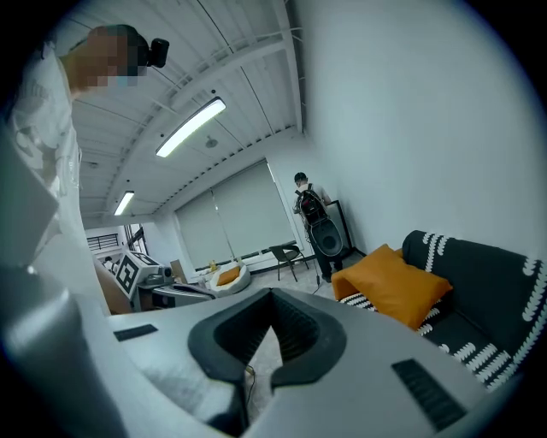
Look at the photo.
For this image, determine the depth of pixel <246, 229>. Give it in meters.
Answer:
3.04
Tell me the distance from the camera to pixel <283, 155>. Give it in meters.
Answer:
2.62
is pixel <314, 174> nearer to camera compared to pixel <354, 222>
Answer:
No
closer one? pixel <384, 269> / pixel <208, 278>
Answer:
pixel <384, 269>
Distance of pixel <184, 179> from the lens? Give it in meters.
Answer:
2.87
Any idea how far pixel <354, 222> is from pixel <184, 179>? Give it in meters.
Answer:
3.86
In three-dimensional space, how far apart are pixel <283, 155> and pixel <384, 269>? Give it in meters.
Answer:
2.69
